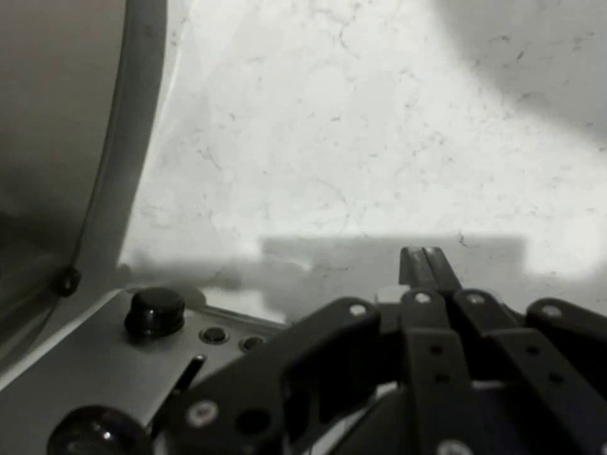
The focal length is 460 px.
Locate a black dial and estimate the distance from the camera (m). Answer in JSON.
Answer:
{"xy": [155, 310], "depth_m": 0.243}

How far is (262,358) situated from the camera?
3.99 inches

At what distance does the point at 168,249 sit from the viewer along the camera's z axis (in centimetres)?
29.7

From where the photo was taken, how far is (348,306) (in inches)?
4.69

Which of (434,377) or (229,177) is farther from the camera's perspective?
(229,177)

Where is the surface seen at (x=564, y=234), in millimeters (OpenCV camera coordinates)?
(146, 4, 250)

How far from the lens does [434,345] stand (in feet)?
0.319

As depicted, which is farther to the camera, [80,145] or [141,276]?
[141,276]

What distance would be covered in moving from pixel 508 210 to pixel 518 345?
0.174 meters

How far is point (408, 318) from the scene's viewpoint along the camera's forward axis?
11.6cm

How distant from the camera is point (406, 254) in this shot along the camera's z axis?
6.14 inches

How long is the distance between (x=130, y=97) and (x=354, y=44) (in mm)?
129

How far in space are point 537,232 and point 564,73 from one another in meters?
0.085

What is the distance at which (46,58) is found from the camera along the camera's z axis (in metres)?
0.186

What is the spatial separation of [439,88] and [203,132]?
0.132 m

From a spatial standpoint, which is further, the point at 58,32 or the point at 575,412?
the point at 58,32

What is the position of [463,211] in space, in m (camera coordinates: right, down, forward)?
(0.090, -0.009, 0.256)

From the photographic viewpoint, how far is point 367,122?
0.821 ft
